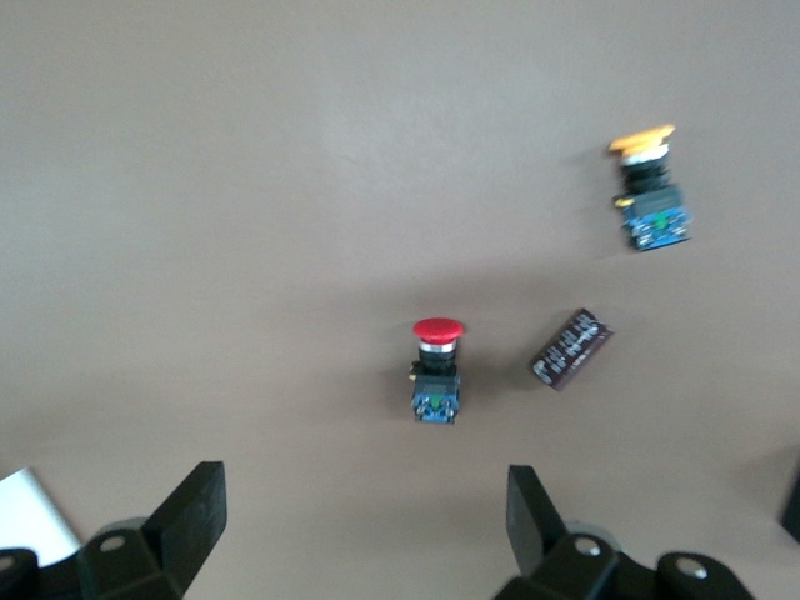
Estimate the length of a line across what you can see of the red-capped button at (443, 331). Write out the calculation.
Physical size ≈ 3.8 cm
Edge pixels: (413, 331), (463, 331)
Apparent size = 463 - 413 = 50 px
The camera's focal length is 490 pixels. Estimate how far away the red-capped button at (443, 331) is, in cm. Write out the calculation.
Depth = focal length · physical size / apparent size = 490 · 3.8 / 50 = 37.2 cm
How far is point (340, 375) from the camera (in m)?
0.41
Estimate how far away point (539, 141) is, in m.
0.35
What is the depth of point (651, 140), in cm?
31.9
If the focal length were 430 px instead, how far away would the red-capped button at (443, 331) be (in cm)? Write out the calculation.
Depth = focal length · physical size / apparent size = 430 · 3.8 / 50 = 32.7 cm
